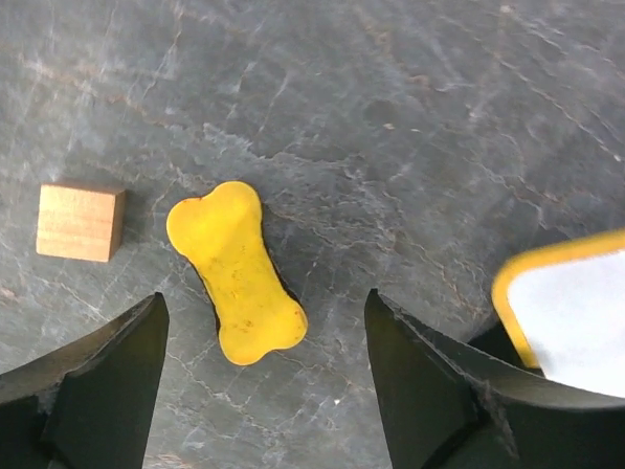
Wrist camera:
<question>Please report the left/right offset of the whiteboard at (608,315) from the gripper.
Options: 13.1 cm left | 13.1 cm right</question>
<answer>13.1 cm right</answer>
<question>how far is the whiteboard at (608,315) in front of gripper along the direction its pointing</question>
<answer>0.8 cm</answer>
